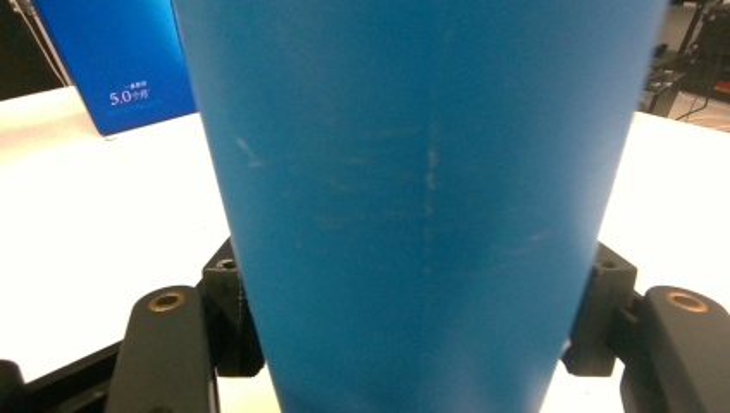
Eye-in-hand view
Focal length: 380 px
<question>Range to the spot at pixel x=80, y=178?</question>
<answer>11.0 inches</answer>
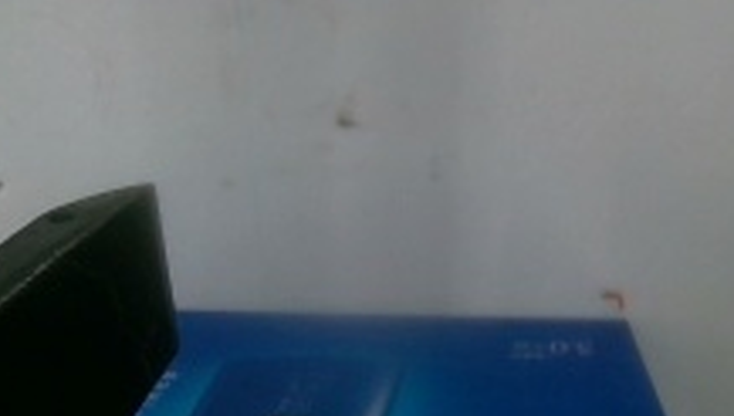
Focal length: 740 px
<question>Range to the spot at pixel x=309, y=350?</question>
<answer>11.6 inches</answer>
